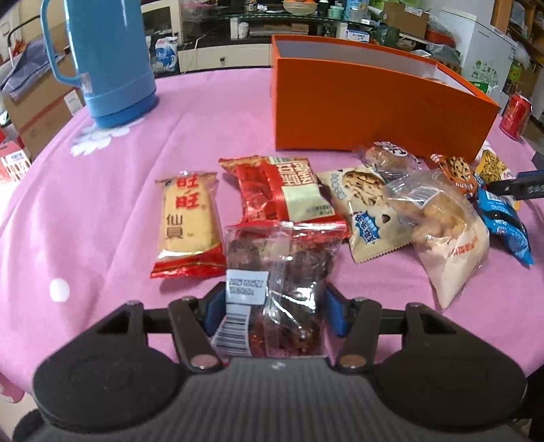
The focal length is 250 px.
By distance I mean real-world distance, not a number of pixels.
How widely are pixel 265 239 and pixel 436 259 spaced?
0.415ft

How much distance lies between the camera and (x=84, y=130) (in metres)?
0.334

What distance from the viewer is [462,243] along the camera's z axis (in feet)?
0.471

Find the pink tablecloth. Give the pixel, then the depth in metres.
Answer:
[102, 204], 0.218 metres

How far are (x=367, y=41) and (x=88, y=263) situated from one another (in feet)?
5.649

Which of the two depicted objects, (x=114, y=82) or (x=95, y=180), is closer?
(x=95, y=180)

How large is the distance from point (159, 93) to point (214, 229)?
382 mm

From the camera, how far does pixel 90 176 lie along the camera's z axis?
249 mm

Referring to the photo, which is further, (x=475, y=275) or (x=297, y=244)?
(x=475, y=275)

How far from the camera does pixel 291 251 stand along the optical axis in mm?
139

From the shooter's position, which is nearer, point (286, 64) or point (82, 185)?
point (286, 64)

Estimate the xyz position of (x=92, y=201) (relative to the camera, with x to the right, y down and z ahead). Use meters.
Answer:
(-0.205, -0.026, 0.222)

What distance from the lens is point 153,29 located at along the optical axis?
117.5cm

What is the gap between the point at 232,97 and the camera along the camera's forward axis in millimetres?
368

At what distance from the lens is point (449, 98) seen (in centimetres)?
20.6

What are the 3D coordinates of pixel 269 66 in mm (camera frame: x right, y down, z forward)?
(-65, -983, 1342)

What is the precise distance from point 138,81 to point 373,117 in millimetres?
340

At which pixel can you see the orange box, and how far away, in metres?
(374,105), 0.223 metres

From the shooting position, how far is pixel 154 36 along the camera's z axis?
119.0cm
